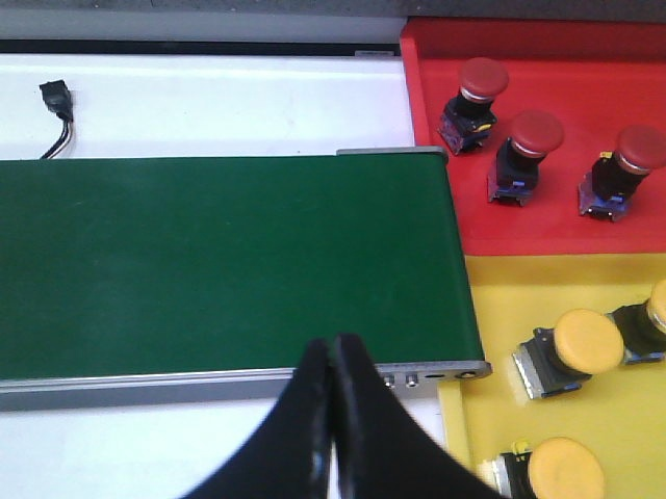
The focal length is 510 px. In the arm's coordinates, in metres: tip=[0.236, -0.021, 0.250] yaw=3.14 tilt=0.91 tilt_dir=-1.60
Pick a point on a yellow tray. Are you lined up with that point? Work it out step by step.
Yellow tray: pixel (616, 415)
Spot straight below the gripper: (335, 492)
Offset right in the picture ≈ 0.188 m
Offset up in the picture ≈ 0.043 m
Picture right, in the arm's axes = (cos(yaw), sin(yaw)) = (cos(3.14), sin(3.14)) = (-1.000, 0.002)
Picture up, in the arm's axes = (-sin(yaw), cos(yaw)) = (-0.002, -1.000)
Move = offset right × picture right + offset up × picture up = 0.188 × (-1.000, 0.002) + 0.043 × (-0.002, -1.000) = (-0.188, -0.043) m
Goal = tip + move = (0.236, -0.021) + (-0.188, -0.043) = (0.048, -0.064) m
Distance to move = √((-0.188)² + (-0.043)²) = 0.193 m
Lined up (within 0.02 m)? 0.193 ≥ 0.02, so no
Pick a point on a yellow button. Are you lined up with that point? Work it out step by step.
Yellow button: pixel (563, 468)
Spot straight below the gripper: (335, 492)
Offset right in the picture ≈ 0.114 m
Offset up in the picture ≈ 0.002 m
Picture right, in the arm's axes = (cos(yaw), sin(yaw)) = (cos(3.14), sin(3.14)) = (-1.000, 0.002)
Picture up, in the arm's axes = (-sin(yaw), cos(yaw)) = (-0.002, -1.000)
Move = offset right × picture right + offset up × picture up = 0.114 × (-1.000, 0.002) + 0.002 × (-0.002, -1.000) = (-0.114, -0.002) m
Goal = tip + move = (0.236, -0.021) + (-0.114, -0.002) = (0.122, -0.023) m
Distance to move = √((-0.114)² + (-0.002)²) = 0.114 m
Lined up (within 0.02 m)? 0.114 ≥ 0.02, so no
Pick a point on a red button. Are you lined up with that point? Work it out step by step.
Red button: pixel (641, 142)
Spot straight below the gripper: (335, 492)
Offset right in the picture ≈ 0.216 m
Offset up in the picture ≈ 0.206 m
Picture right, in the arm's axes = (cos(yaw), sin(yaw)) = (cos(3.14), sin(3.14)) = (-1.000, 0.002)
Picture up, in the arm's axes = (-sin(yaw), cos(yaw)) = (-0.002, -1.000)
Move = offset right × picture right + offset up × picture up = 0.216 × (-1.000, 0.002) + 0.206 × (-0.002, -1.000) = (-0.216, -0.206) m
Goal = tip + move = (0.236, -0.021) + (-0.216, -0.206) = (0.020, -0.227) m
Distance to move = √((-0.216)² + (-0.206)²) = 0.298 m
Lined up (within 0.02 m)? 0.298 ≥ 0.02, so no
